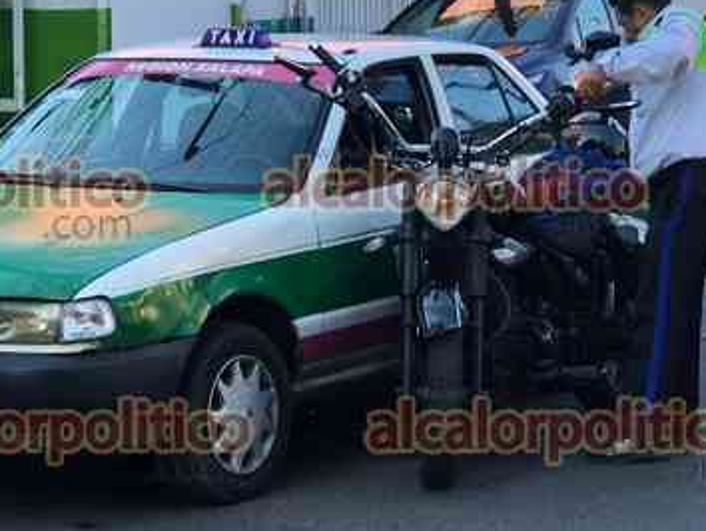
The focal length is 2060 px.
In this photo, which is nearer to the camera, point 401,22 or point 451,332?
point 451,332

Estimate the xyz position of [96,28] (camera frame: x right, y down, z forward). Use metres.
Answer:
(-2.11, -1.94, 17.00)

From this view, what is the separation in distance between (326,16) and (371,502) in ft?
49.4

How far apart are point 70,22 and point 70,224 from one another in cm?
1029

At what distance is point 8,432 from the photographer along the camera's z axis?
665 cm

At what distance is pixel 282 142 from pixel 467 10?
950cm

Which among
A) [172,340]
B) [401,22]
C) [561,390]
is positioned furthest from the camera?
[401,22]

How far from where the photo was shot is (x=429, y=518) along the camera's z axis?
6.97 metres

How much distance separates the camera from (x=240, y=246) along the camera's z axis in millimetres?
7041

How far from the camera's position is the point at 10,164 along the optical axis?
8.02m

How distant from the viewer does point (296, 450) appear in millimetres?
8047

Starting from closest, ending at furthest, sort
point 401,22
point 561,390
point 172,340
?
point 172,340
point 561,390
point 401,22

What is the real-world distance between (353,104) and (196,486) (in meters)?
1.63

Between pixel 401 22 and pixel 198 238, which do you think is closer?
pixel 198 238

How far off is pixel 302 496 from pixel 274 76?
1650 mm

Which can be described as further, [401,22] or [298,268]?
[401,22]

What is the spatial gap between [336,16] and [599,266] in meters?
14.4

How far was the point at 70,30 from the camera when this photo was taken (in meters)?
17.1

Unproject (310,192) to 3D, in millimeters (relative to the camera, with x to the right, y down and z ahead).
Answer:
(-157, -266, 7536)

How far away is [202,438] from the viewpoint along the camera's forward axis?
6.84 metres

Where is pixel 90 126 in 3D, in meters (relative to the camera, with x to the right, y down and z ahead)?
(-1.02, -0.54, 8.01)

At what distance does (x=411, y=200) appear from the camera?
7.18m

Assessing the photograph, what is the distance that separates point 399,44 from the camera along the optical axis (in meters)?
8.34
